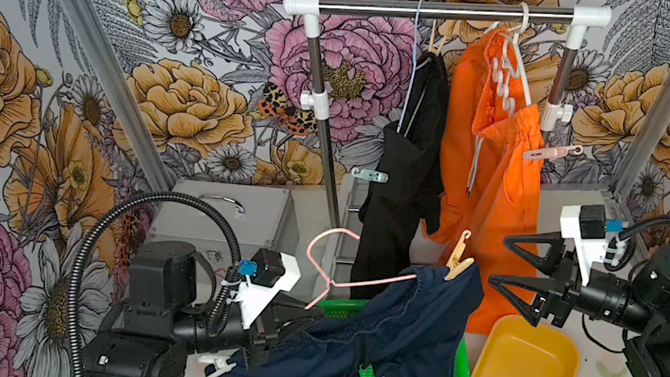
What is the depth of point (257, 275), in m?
0.501
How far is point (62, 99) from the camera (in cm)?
87.1
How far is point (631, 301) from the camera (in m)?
0.562
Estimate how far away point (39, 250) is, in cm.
81.2
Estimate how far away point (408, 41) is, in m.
0.973
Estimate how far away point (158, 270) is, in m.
0.471
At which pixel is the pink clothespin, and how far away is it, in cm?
(531, 154), 67.4 cm
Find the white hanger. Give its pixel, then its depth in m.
(516, 33), 0.714 m
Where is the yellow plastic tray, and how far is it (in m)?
(526, 371), 0.930 m
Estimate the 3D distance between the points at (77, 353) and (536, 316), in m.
0.480
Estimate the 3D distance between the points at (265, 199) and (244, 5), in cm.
37.6
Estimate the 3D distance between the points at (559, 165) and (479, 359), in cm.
61.0
